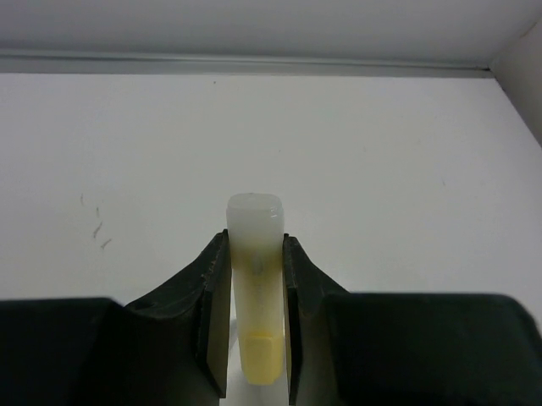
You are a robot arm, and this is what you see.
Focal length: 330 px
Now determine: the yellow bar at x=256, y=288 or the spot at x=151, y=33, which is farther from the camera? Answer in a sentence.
Of the yellow bar at x=256, y=288 and the spot at x=151, y=33, the one farther from the camera is the spot at x=151, y=33.

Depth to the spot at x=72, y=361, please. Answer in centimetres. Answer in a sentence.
The spot at x=72, y=361 appears at a camera distance of 3.4 cm.

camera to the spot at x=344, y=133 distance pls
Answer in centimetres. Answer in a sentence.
The range from the camera to the spot at x=344, y=133 is 48.8 cm.

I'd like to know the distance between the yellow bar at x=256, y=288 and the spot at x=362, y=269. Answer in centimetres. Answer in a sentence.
The distance of the yellow bar at x=256, y=288 from the spot at x=362, y=269 is about 27.2 cm.

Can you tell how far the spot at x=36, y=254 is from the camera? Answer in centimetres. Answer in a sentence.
From the viewpoint of this photo, the spot at x=36, y=254 is 31.1 cm away.

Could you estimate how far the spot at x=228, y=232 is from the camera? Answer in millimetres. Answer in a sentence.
From the lens, the spot at x=228, y=232 is about 145 mm away.

